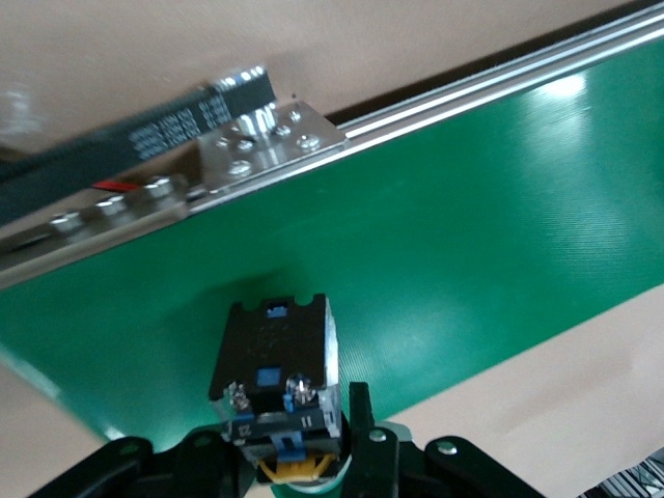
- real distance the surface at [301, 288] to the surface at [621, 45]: 15.0 cm
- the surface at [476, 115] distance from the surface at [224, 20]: 10.6 cm
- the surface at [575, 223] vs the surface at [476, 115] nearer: the surface at [476, 115]
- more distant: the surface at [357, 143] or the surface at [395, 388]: the surface at [395, 388]
